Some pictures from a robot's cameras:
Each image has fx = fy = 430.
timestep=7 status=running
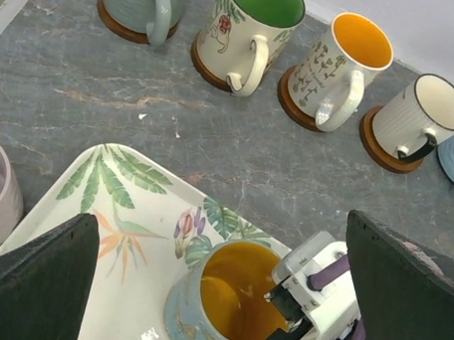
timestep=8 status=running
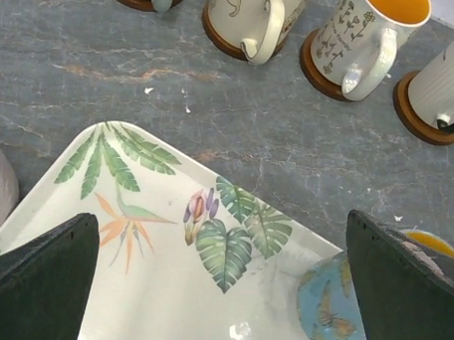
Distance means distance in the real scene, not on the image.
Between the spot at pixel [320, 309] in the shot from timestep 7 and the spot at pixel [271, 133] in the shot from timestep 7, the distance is 35.6 cm.
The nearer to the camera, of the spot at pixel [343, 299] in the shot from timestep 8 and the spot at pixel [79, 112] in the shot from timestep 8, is the spot at pixel [343, 299] in the shot from timestep 8.
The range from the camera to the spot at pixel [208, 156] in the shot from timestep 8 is 45.4 cm.
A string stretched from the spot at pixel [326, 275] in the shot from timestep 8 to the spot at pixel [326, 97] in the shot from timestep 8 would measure 27.0 cm.
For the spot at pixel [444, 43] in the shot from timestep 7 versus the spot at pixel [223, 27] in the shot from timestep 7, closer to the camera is the spot at pixel [223, 27] in the shot from timestep 7.
